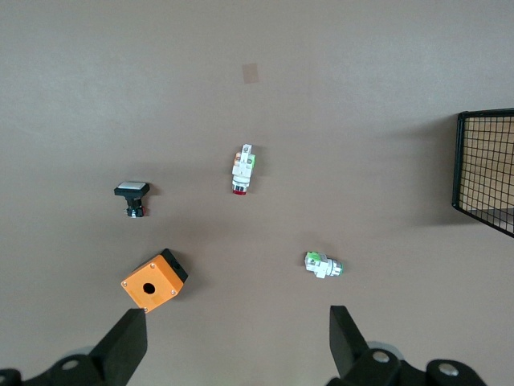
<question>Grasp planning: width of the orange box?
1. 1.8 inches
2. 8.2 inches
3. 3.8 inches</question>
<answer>3</answer>
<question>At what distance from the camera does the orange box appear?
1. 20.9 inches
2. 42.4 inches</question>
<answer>1</answer>
